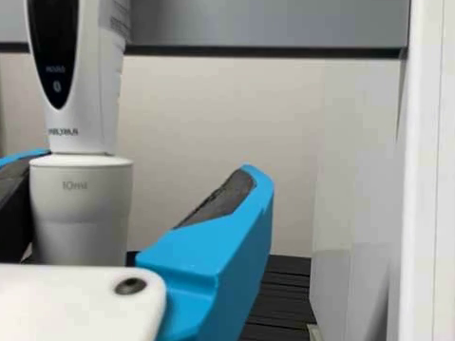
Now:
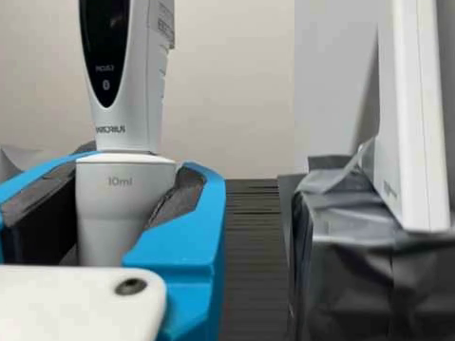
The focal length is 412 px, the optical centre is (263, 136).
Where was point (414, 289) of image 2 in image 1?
out of view
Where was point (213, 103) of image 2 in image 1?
[242, 153]
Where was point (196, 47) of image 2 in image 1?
[228, 96]
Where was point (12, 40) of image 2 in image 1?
hidden
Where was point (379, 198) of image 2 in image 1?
out of view
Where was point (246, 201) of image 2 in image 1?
[260, 302]
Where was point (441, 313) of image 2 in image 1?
out of view
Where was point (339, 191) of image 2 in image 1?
out of view
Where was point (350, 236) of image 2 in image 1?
out of view
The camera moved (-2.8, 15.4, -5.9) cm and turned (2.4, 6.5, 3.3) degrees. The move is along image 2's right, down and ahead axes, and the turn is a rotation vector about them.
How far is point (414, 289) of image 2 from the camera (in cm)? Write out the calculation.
Same point in image 1: out of view, so can't triangulate
Depth by eye ≈ 19.5 cm
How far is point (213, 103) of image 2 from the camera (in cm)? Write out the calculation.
Same point in image 1: (242, 153)
Lens distortion: small
Without the rotation = (242, 153) rotated by (-2.4, -6.5, -3.3) degrees = (196, 173)
Shift in y = 173 − 103 = 70 px
Pixels from centre = 173 − 136 = 37 px
Depth = (focal length × move down − pixels from centre × move ahead) / shift = (412 × 15.4 − 37 × (-5.9)) / 70 = (6344.8 − (-218.3)) / 70 = 6563.1 / 70 = 93.8 cm
